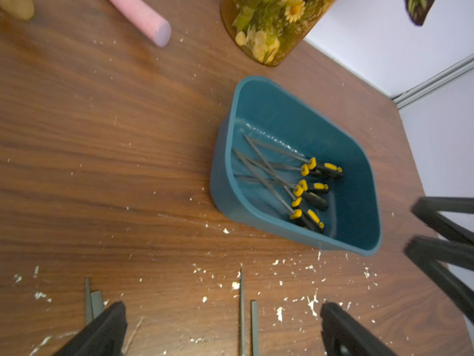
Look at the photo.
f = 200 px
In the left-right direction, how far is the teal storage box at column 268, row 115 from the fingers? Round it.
7 centimetres right
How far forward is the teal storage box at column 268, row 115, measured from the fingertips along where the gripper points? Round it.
23 centimetres
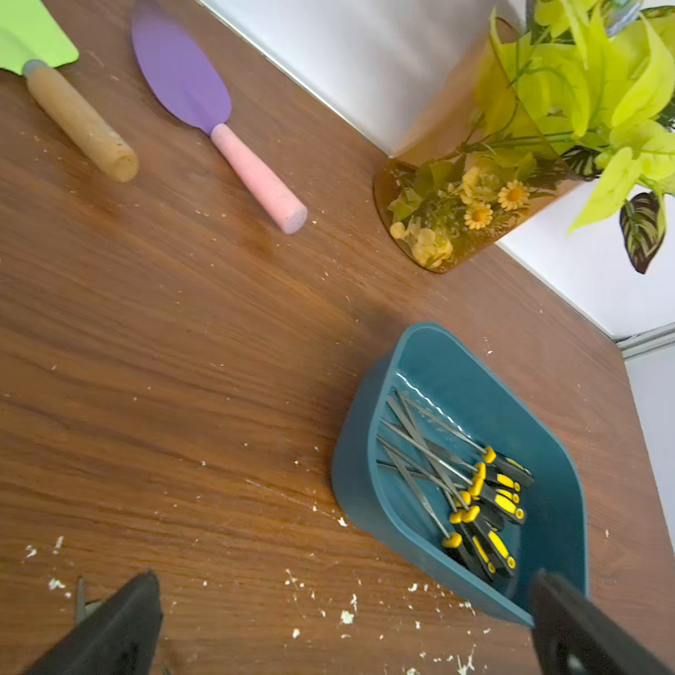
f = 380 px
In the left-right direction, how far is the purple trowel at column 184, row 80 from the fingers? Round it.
13 centimetres left
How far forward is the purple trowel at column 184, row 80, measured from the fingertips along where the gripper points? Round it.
33 centimetres
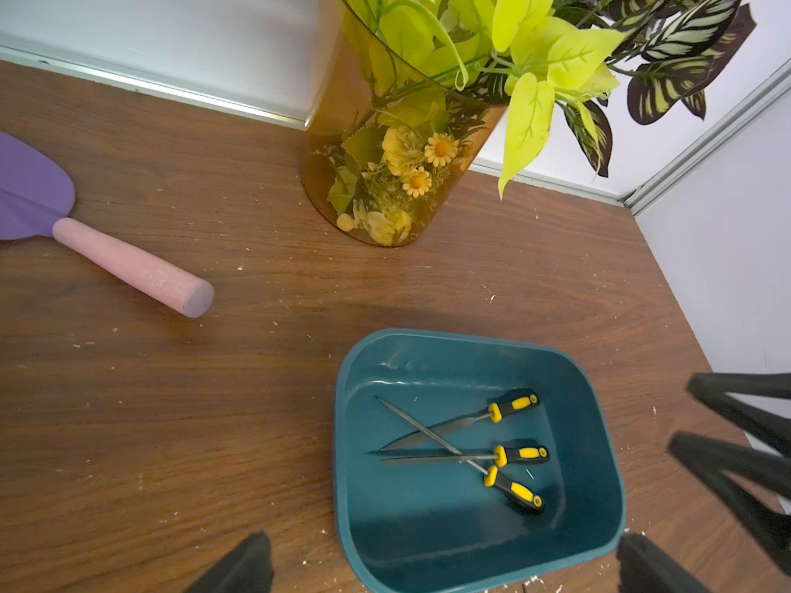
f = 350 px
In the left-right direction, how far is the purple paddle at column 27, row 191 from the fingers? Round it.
28 centimetres left
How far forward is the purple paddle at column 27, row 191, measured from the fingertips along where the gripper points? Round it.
20 centimetres
